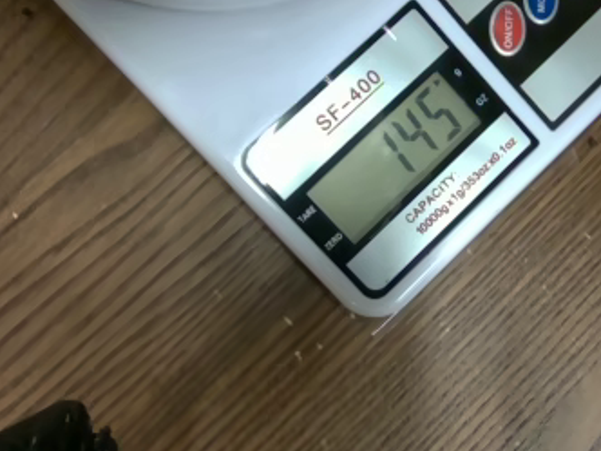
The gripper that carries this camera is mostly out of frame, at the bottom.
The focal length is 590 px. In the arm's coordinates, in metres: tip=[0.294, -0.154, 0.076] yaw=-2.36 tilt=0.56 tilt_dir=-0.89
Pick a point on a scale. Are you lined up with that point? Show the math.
Scale: pixel (277, 66)
Where the gripper would land: (366, 365)
Error right in the image ≈ -0.026 m
Error up in the image ≈ 0.084 m
Image right, in the arm's axes = (cos(yaw), sin(yaw)) = (cos(-2.36), sin(-2.36)) = (-0.710, -0.704)
Image up, in the arm's axes = (-sin(yaw), cos(yaw)) = (0.704, -0.710)
Move = error right · image right + error up · image up = -0.026 · (-0.710, -0.704) + 0.084 · (0.704, -0.710) = (0.078, -0.041) m
Goal = tip + move = (0.294, -0.154) + (0.078, -0.041) = (0.372, -0.195) m
Length of the move = √(0.078² + (-0.041)²) = 0.088 m
Lined up (within 0.02 m)? 0.088 ≥ 0.02, so no
